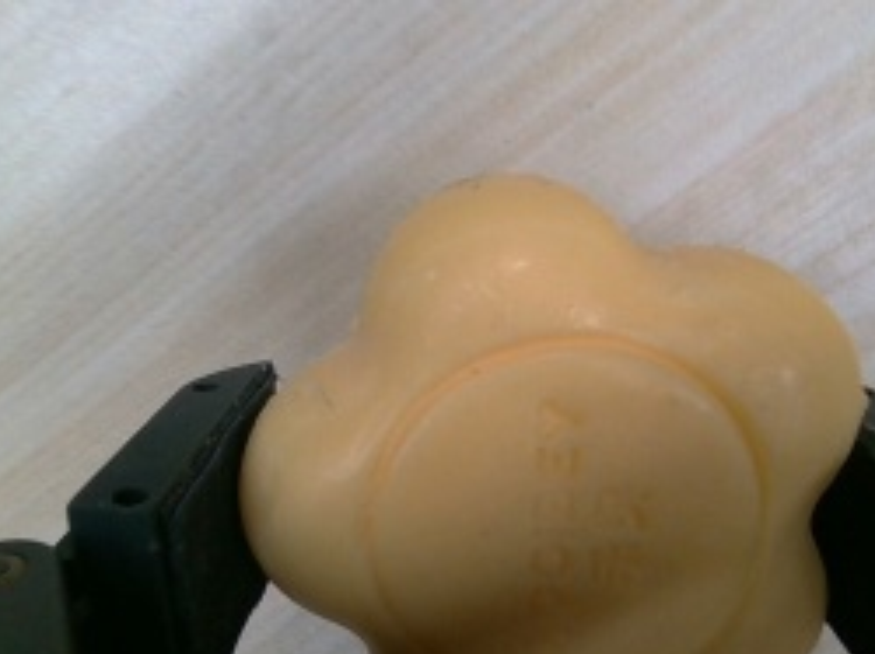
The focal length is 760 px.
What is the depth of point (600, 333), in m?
0.072
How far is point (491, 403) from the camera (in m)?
0.072
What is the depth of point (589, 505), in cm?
7.5
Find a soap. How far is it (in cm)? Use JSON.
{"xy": [540, 466], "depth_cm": 7.3}
